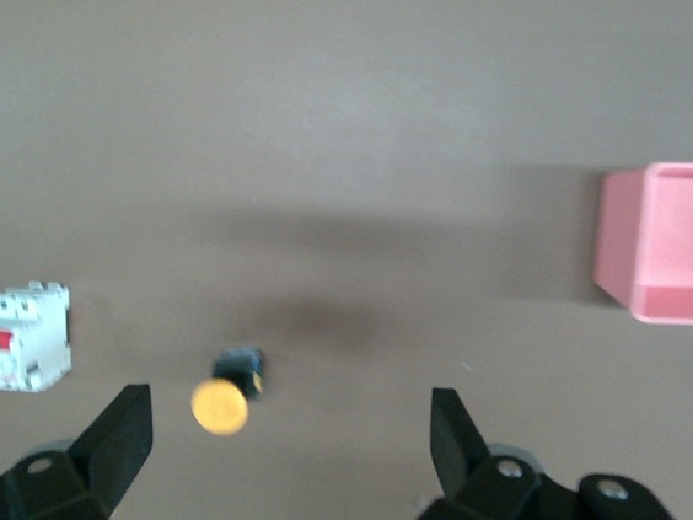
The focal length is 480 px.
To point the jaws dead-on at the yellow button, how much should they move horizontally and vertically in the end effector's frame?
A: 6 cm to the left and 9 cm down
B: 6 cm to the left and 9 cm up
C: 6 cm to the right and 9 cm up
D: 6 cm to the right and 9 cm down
A: 6 cm to the left and 9 cm down
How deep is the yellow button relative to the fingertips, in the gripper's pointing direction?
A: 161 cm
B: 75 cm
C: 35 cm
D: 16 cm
D: 16 cm
